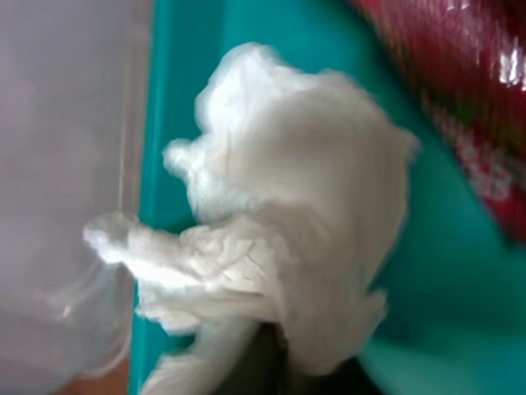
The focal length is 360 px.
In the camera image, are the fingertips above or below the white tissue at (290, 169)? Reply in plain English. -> The fingertips appear below the white tissue at (290, 169) in the camera image.
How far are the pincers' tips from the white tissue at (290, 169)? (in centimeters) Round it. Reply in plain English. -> My estimate: 4 cm.
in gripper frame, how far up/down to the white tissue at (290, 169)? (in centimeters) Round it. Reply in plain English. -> It's 4 cm up in the gripper's frame.
